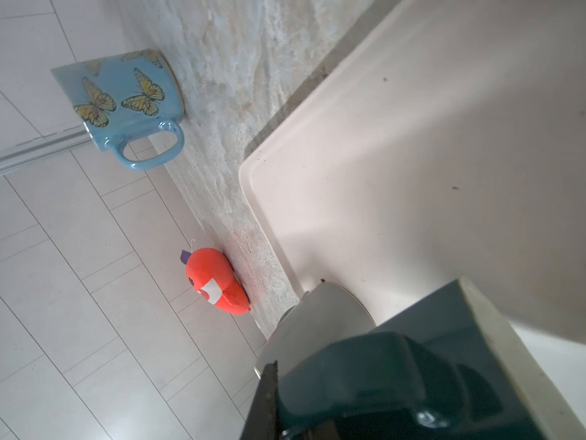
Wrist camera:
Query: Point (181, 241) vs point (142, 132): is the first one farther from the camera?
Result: yes
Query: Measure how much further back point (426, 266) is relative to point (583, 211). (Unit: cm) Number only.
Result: 6
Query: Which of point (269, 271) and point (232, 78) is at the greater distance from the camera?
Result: point (269, 271)
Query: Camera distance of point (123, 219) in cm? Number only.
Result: 64
